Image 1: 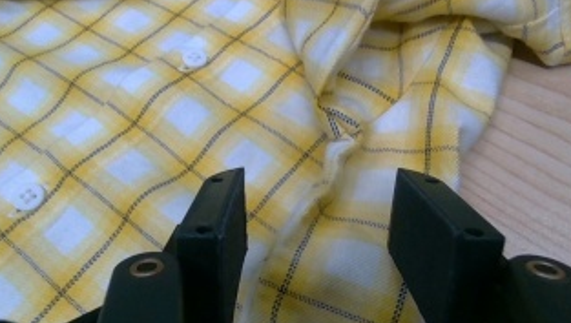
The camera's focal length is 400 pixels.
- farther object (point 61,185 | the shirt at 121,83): the shirt at 121,83
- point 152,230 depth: 12.6 cm
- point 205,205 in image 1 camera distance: 8.1 cm
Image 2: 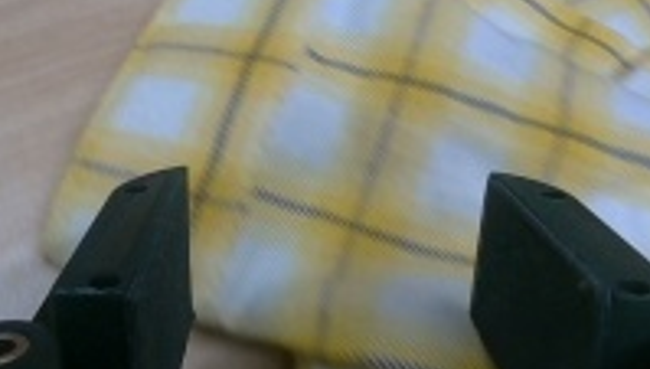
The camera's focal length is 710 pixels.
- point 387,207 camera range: 12.4 cm
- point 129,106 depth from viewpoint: 14.4 cm
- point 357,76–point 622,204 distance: 5.6 cm
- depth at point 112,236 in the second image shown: 7.8 cm
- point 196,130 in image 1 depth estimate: 14.7 cm
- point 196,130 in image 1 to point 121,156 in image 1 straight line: 2.8 cm
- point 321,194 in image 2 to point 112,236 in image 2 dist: 6.1 cm
